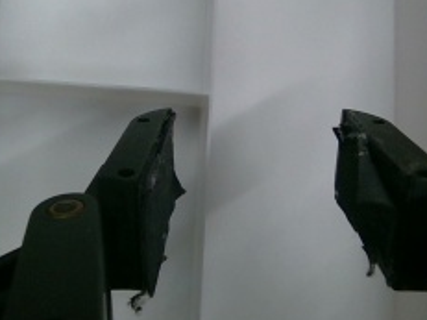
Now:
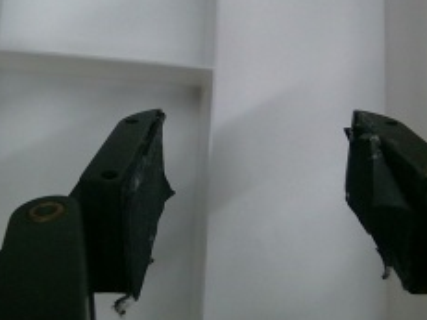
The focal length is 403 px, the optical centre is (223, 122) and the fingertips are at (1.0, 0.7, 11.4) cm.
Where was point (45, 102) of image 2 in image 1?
[40, 124]
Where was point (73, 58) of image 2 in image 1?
[64, 84]
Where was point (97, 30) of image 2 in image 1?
[92, 50]
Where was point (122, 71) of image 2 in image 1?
[117, 93]
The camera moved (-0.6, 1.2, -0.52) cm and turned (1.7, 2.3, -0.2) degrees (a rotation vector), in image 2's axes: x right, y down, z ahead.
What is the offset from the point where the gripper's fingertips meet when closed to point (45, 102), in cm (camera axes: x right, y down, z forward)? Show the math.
Match in image 1: (40, 124)
Lens distortion: small
With the camera's turn undone = (40, 124) rotated by (-1.7, -2.3, 0.2) degrees = (20, 135)
Shift in y = 135 - 102 = 33 px
Pixels from centre = 135 - 122 = 13 px
Depth = (focal length * move down - pixels from centre * move ahead) / shift = (403 * 1.2 - 13 * (-0.52)) / 33 = (483.6 - (-6.76)) / 33 = 490.36 / 33 = 14.9 cm
Right of the camera = (x - centre x) * depth / focal length = (45 - 223) * 14.9 / 403 = -6.6 cm
Down from the camera = (y - centre y) * depth / focal length = (102 - 122) * 14.9 / 403 = -0.7 cm
Offset = (right, down, depth) - fingertips = (-6.6, -0.7, 14.9) - (1.0, 0.7, 11.4) = (-7.6, -1.4, 3.5) cm
Between the fingers? no
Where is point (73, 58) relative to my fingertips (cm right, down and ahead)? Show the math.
Match in image 1: (64, 84)
Lens distortion: small
With the camera's turn undone = (64, 84) rotated by (-1.7, -2.3, 0.2) degrees = (46, 95)
Shift in y = 95 - 58 = 37 px
Pixels from centre = 95 - 122 = -27 px
Depth = (focal length * move down - pixels from centre * move ahead) / shift = (403 * 1.2 - (-27) * (-0.52)) / 37 = (483.6 - 14.04) / 37 = 469.56 / 37 = 12.7 cm
Right of the camera = (x - centre x) * depth / focal length = (73 - 223) * 12.7 / 403 = -4.7 cm
Down from the camera = (y - centre y) * depth / focal length = (58 - 122) * 12.7 / 403 = -2.0 cm
Offset = (right, down, depth) - fingertips = (-4.7, -2.0, 12.7) - (1.0, 0.7, 11.4) = (-5.7, -2.7, 1.3) cm
Between the fingers? no
